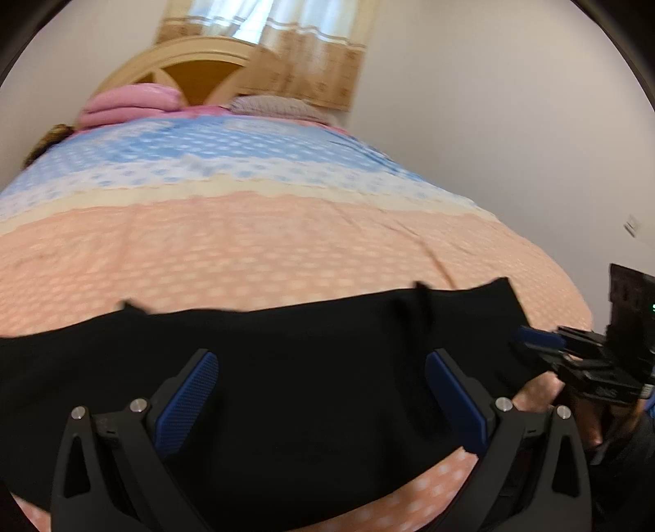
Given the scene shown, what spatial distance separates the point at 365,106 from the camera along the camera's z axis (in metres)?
1.703

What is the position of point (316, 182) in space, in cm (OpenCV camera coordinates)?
(-0.6, -19.4, 47.6)

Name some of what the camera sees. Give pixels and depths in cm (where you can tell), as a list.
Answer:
- wooden headboard (193, 70)
- black pants (311, 368): 15.4 cm
- pillow (278, 109): 123.3 cm
- bed (287, 246): 27.6 cm

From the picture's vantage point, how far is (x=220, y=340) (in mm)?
149

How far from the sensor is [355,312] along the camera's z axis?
191 millimetres

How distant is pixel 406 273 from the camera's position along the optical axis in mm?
281

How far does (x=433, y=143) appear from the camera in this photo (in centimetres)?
147.8

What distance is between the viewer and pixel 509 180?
3.435ft

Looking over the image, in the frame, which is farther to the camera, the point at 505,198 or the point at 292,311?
the point at 505,198

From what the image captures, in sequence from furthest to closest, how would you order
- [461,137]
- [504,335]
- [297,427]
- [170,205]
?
[461,137]
[170,205]
[504,335]
[297,427]

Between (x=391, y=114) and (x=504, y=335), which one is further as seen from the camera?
(x=391, y=114)

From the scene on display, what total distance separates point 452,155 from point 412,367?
170.3 centimetres

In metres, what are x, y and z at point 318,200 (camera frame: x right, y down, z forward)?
(-0.001, -0.134, 0.410)

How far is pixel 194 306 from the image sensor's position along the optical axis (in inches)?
7.38

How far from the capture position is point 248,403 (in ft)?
0.440

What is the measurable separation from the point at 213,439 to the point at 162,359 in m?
0.060

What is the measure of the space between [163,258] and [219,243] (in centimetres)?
6.5

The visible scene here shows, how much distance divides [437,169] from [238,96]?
1464mm
